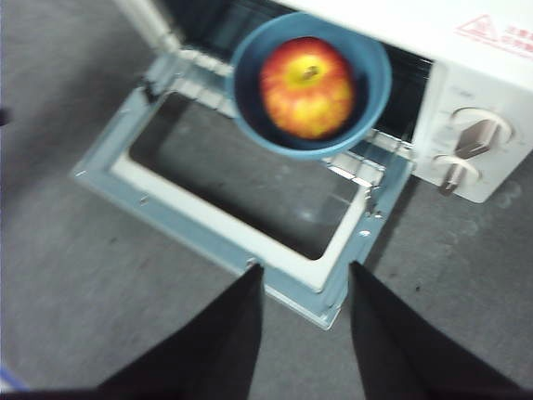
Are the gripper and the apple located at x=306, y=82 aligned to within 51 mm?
yep
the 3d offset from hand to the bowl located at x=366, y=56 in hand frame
45 mm right, 43 mm up and 218 mm forward in the hand's frame.
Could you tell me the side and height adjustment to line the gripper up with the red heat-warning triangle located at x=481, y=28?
92 mm right and 65 mm up, then it's aligned.
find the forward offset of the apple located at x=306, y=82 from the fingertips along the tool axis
Roughly 202 mm ahead of the tips.
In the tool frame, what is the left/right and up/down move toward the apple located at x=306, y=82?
To line the gripper up with the apple located at x=306, y=82 in its own frame, it should move 1 mm right and 26 mm up.
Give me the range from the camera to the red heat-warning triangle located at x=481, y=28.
Roughly 221 mm from the viewpoint.
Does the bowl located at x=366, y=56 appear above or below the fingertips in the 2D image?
In the 2D image, the bowl located at x=366, y=56 is above the fingertips.
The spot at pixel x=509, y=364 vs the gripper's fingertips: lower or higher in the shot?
The spot at pixel x=509, y=364 is lower in the shot.
